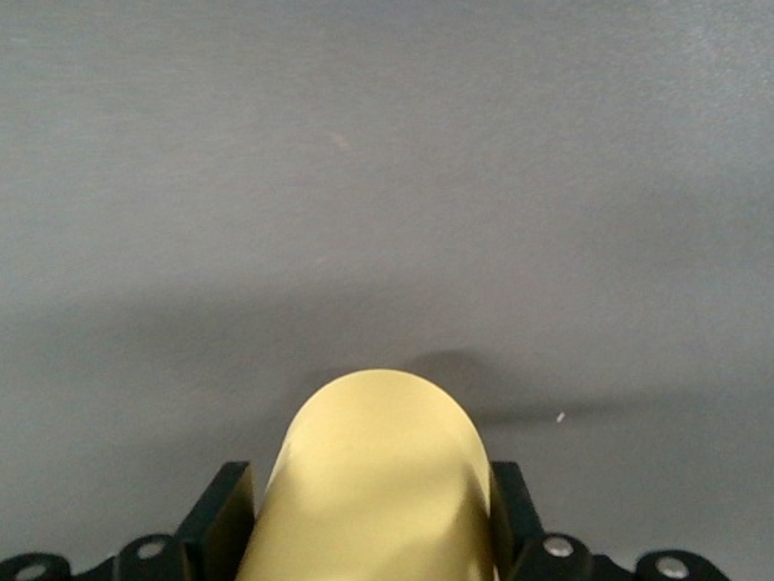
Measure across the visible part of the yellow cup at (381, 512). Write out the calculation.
Actual size ≈ 5.4 cm
Edges: (259, 512), (487, 512)
Size in the image = 487 - 259 = 228 px
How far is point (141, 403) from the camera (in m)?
0.22
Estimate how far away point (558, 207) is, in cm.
19.9
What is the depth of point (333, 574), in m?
0.11
